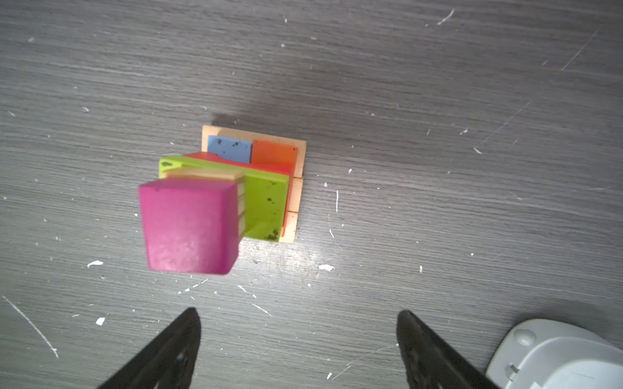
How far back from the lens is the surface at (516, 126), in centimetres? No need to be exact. 15
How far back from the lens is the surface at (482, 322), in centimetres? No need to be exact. 20
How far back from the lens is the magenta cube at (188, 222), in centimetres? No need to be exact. 7
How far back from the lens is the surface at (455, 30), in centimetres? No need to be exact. 14
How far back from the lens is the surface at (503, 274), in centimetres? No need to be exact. 18
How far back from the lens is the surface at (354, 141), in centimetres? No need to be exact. 16
